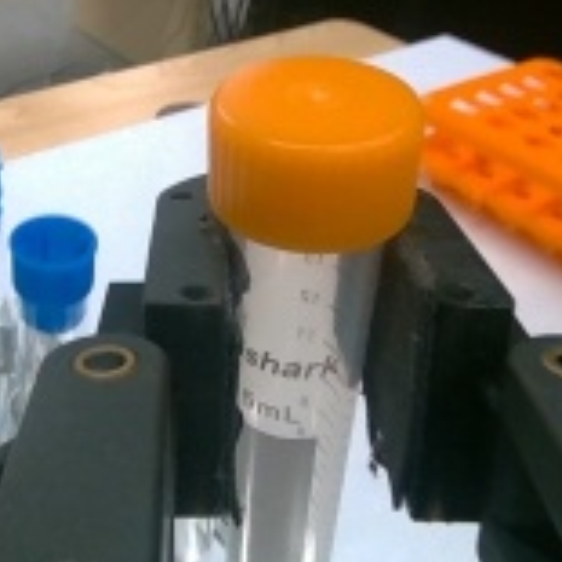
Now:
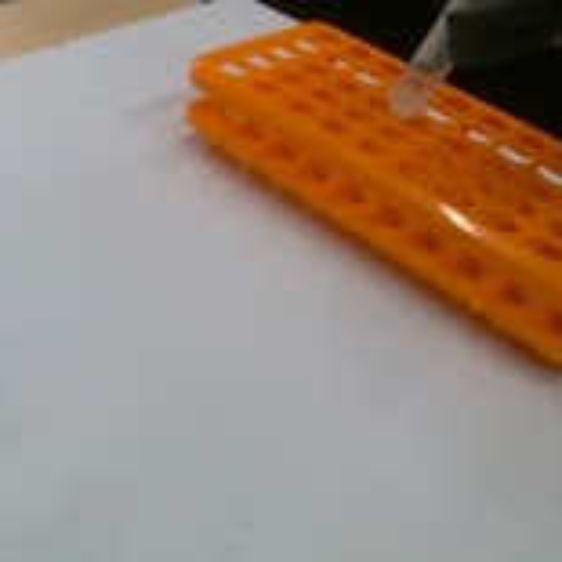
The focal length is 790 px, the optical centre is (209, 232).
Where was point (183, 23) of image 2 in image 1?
[395, 63]
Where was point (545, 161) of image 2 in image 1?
out of view
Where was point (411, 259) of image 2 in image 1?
out of view
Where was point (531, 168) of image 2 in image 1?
out of view
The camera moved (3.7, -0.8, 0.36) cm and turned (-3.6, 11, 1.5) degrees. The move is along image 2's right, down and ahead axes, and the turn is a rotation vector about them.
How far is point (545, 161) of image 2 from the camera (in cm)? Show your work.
Same point in image 1: out of view, so can't triangulate
Estimated depth ≈ 39.7 cm
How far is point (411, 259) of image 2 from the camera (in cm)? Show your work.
Same point in image 1: out of view, so can't triangulate
Estimated depth ≈ 36.0 cm
